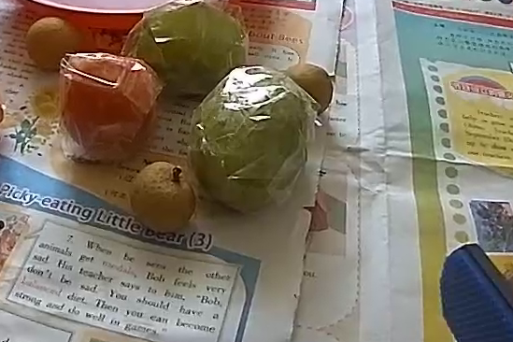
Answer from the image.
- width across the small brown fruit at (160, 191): 2.3 cm
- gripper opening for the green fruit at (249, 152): 4.1 cm
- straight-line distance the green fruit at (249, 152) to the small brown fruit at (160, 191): 3.3 cm
